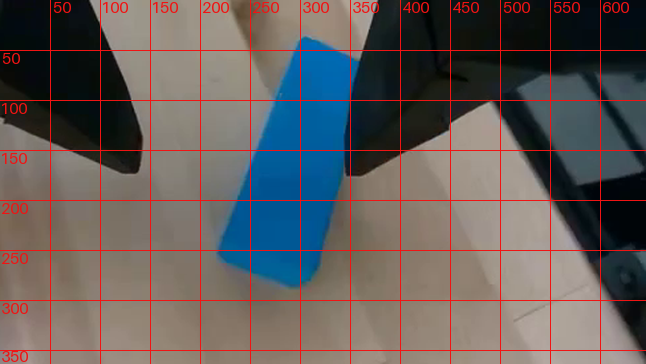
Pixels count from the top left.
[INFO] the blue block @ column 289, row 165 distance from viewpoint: 11.3 centimetres
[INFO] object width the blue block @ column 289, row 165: 2.4 centimetres
